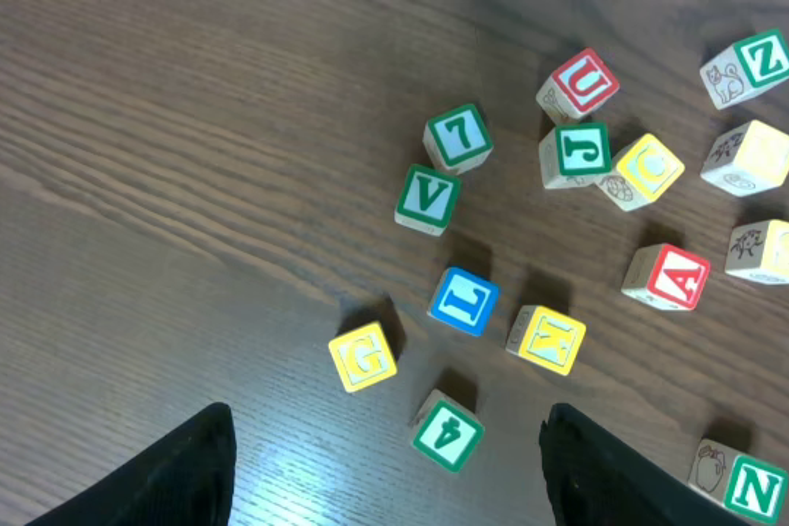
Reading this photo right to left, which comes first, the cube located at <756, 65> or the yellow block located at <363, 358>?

The cube.

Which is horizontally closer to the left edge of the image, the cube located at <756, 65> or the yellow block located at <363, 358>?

The yellow block.

